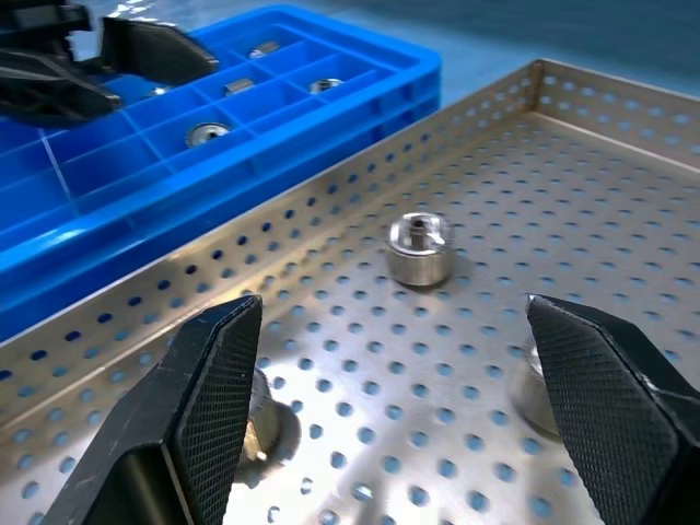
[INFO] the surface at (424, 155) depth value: 288 mm.
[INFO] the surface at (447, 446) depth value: 169 mm.
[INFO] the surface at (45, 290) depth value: 205 mm.
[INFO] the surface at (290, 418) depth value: 184 mm.
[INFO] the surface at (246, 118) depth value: 334 mm.
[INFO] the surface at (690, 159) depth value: 258 mm.
